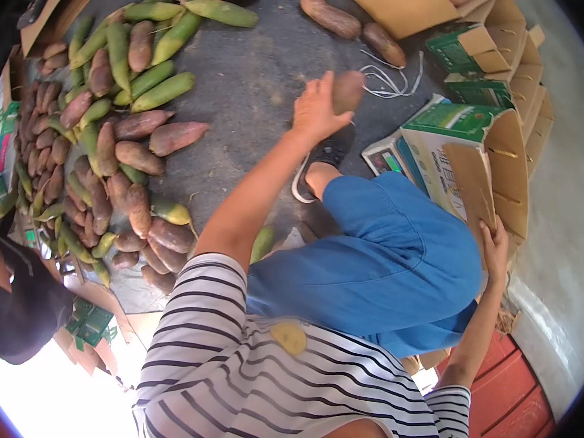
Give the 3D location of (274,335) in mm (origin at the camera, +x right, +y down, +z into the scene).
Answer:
(-18, 120, 209)

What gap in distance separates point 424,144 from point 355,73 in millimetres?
204

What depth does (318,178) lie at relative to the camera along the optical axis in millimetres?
460

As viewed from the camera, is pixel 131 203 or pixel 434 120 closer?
pixel 434 120

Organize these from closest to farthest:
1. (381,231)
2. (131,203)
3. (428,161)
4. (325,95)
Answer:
(381,231)
(325,95)
(428,161)
(131,203)

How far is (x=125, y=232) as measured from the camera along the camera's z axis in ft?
2.017

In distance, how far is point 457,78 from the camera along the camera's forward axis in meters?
0.436

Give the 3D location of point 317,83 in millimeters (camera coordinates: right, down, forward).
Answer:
(48, -248, 356)

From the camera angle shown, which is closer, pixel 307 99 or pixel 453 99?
pixel 307 99

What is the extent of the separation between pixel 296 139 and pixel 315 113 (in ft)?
0.212

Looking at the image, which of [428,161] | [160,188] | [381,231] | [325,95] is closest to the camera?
[381,231]

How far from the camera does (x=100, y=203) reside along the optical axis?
0.518 metres

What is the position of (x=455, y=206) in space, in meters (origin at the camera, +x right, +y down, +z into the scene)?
(0.377, -0.028, 0.418)

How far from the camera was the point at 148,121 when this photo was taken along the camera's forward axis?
18.14 inches

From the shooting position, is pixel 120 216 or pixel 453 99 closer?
pixel 453 99

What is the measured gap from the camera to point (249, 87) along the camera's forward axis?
49.7cm

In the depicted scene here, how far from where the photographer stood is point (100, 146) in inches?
16.29

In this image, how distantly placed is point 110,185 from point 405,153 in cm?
85.5

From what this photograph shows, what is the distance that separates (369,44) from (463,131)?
0.365 meters

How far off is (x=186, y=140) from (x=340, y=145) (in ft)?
1.285

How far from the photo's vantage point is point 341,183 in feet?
1.245

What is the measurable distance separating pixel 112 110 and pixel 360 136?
2.415 ft

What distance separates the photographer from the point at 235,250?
27.1 cm
